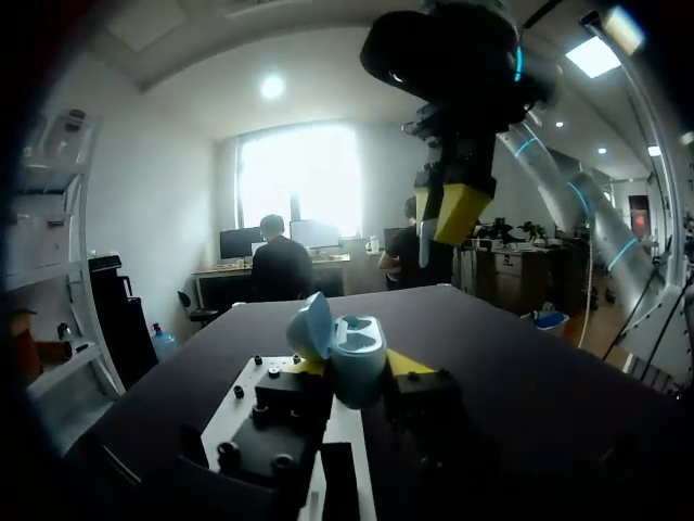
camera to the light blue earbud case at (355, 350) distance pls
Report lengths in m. 0.09
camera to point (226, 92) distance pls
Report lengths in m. 1.48
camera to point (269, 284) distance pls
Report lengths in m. 1.66
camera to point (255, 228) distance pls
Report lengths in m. 2.33
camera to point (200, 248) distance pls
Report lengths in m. 2.14
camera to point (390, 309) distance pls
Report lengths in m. 0.52
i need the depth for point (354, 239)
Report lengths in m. 2.37
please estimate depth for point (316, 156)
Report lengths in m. 2.56
